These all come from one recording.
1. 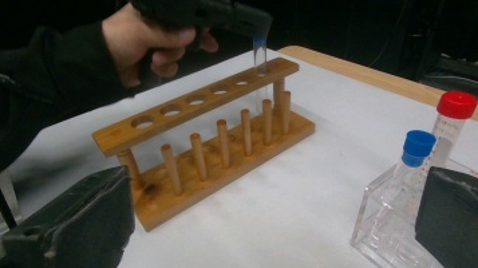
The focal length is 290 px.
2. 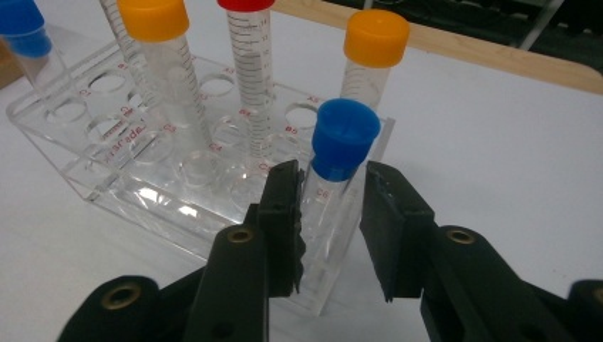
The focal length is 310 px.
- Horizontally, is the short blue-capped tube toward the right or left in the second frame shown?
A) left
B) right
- A) left
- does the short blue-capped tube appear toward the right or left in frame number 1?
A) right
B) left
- A) right
